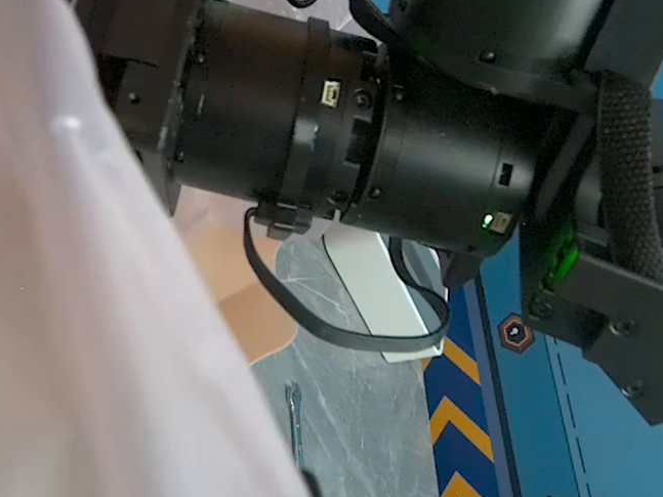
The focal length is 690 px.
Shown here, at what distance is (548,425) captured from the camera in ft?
2.913

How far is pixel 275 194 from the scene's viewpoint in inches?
8.03

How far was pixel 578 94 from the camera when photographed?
0.182 meters

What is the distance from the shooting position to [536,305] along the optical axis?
206mm

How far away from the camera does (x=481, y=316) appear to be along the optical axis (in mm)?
951

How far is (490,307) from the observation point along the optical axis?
94.9 cm

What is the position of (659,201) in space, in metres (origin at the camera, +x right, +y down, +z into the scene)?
(0.091, -0.014, 0.201)

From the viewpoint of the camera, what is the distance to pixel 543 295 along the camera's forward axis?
0.661ft

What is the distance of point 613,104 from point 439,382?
31.27 inches

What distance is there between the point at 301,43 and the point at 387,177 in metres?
0.044

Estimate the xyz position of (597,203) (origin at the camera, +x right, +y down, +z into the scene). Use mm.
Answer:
(72, -13, 195)

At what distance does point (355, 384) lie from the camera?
2.385 ft

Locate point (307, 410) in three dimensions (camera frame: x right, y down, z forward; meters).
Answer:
(-0.024, 0.126, 0.633)

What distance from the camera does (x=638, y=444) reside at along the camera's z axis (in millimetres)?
839

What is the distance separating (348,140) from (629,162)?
7.4 cm
